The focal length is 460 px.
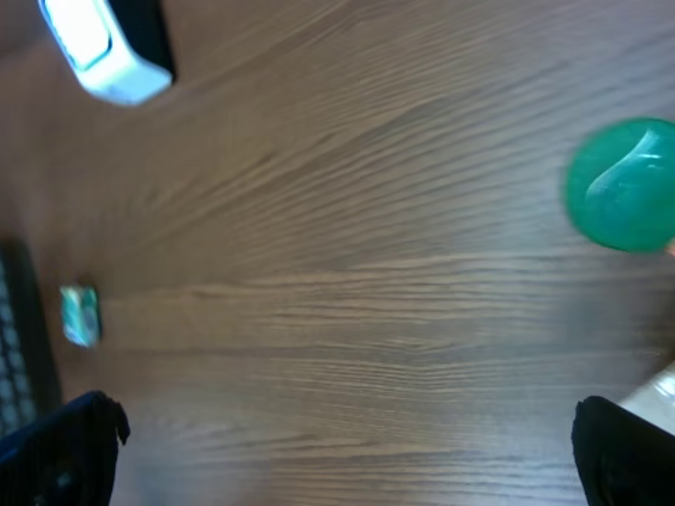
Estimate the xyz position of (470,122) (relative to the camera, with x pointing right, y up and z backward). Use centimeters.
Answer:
(10.0, 9.7, -33.7)

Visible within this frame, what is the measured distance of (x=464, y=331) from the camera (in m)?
0.359

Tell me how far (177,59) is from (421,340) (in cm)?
39.3

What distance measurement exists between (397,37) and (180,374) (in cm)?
45.0

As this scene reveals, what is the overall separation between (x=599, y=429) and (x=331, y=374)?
367 mm

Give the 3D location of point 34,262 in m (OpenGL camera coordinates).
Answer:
(-0.477, -0.014, -0.735)

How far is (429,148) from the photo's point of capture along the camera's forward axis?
356 millimetres

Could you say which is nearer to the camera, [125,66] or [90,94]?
[125,66]

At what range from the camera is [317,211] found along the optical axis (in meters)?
0.423

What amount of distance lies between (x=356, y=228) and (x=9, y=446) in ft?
1.129

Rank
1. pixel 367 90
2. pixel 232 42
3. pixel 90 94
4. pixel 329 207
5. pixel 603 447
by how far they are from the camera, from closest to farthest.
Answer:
pixel 603 447
pixel 367 90
pixel 329 207
pixel 232 42
pixel 90 94

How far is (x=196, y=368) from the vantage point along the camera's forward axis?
54.8 centimetres

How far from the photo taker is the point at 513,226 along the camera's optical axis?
1.078ft

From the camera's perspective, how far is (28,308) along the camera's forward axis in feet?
2.370

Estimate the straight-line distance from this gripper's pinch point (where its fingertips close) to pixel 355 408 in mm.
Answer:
350

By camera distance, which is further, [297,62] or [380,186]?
[297,62]

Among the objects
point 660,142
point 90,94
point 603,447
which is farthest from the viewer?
point 90,94

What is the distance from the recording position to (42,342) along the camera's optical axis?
73.2 cm

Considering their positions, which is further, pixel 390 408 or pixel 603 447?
pixel 390 408

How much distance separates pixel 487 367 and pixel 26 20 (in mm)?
739

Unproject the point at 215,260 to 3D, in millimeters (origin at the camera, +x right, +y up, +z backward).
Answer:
(-132, -8, -505)

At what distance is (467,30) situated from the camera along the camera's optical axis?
33.0 cm

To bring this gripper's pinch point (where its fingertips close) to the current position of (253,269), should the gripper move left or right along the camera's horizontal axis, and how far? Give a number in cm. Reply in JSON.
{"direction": "left", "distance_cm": 9.0}

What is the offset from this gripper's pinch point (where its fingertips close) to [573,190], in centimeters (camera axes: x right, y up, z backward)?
(11.8, 6.7, -13.5)

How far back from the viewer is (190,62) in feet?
1.607

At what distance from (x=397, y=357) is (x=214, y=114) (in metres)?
0.308

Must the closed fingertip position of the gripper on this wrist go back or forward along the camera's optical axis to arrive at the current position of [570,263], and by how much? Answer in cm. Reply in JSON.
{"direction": "forward", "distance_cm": 21.5}
